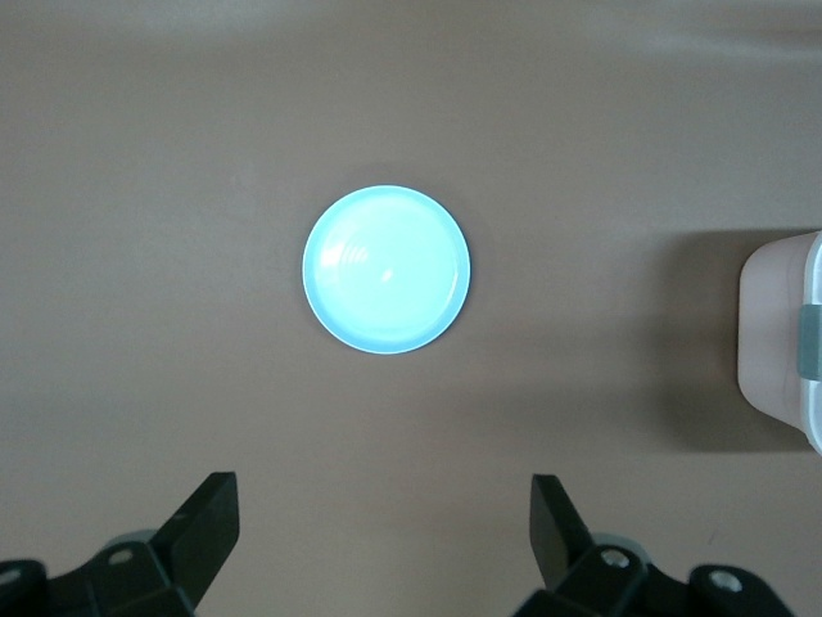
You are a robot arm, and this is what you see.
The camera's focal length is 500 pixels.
1. How far would the fingers have to move in a straight line to touch the light blue plate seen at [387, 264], in cm? Round it. Digits only.
41
